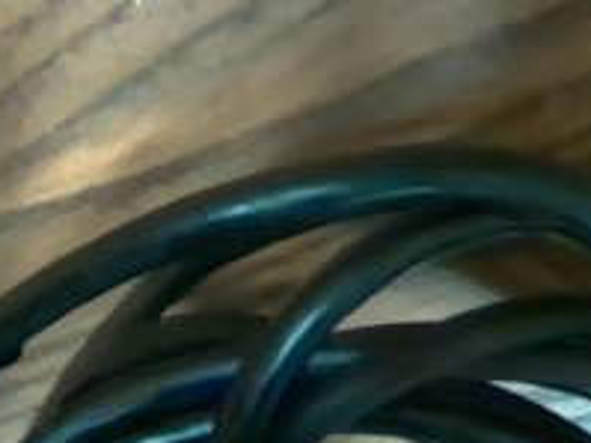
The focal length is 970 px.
The spot at (31,206) is how far from the camera?
0.131 metres
Find the distance between the spot at (28,147) and the spot at (372,105).
0.048 metres
Camera distance of the spot at (28,147)?
0.128 metres
Where along the depth axis is the spot at (393,72), counting from the camera?
0.108 metres
Depth to the spot at (500,147), please.
0.106 metres
depth check: the spot at (372,105) vs the spot at (40,367), which is farther
The spot at (40,367)
